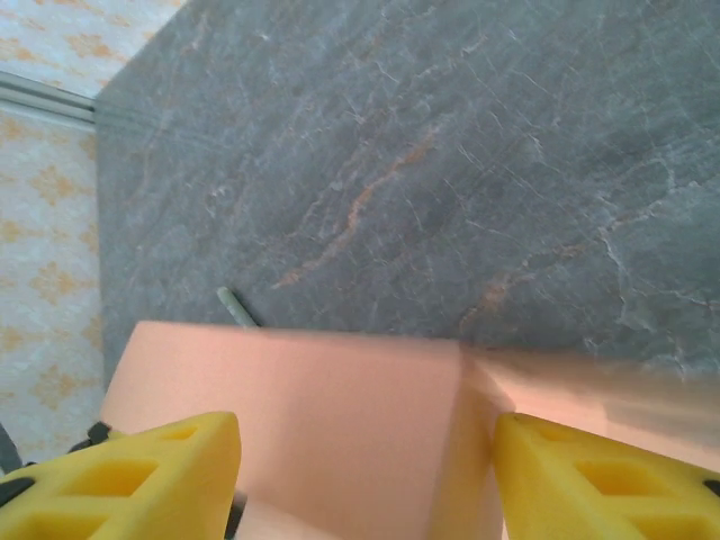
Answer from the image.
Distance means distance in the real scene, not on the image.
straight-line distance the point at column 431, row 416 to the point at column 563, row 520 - 28 mm
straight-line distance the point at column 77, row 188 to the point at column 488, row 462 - 740 mm
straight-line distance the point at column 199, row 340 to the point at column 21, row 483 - 87 mm
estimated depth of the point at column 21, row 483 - 63 mm
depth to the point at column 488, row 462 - 92 mm
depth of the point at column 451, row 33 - 259 mm
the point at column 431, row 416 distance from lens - 86 mm
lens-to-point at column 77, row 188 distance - 652 mm
